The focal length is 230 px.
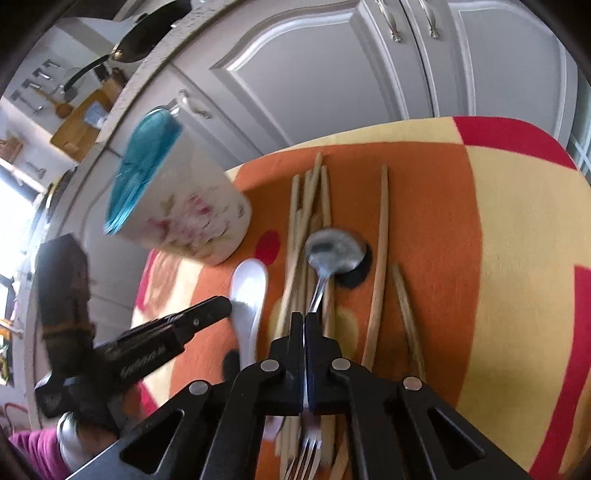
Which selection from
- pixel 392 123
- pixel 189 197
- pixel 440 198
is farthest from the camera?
pixel 392 123

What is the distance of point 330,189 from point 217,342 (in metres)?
0.169

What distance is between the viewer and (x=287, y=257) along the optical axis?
0.185 metres

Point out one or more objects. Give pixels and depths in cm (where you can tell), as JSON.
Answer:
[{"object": "metal spoon", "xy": [332, 253], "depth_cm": 15.0}, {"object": "teal lid", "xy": [147, 162]}]

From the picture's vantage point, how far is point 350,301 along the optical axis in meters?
0.144

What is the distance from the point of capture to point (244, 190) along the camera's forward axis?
0.255 metres

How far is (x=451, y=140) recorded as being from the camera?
0.142 meters

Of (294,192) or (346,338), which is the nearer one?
(346,338)

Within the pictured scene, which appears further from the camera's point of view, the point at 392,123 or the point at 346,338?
the point at 392,123

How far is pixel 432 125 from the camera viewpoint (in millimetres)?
157

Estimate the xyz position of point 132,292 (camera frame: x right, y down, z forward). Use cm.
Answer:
(-57.2, 10.4, 63.1)

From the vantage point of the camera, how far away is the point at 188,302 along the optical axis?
0.759 ft

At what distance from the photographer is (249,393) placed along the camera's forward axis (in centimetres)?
6.4

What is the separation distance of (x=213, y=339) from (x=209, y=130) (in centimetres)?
52.6

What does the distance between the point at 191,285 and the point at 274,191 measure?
0.455 ft

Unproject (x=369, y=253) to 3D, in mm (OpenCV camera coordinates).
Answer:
(48, -6, 149)

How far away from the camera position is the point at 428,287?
121 mm

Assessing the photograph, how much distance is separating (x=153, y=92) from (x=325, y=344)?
621 millimetres
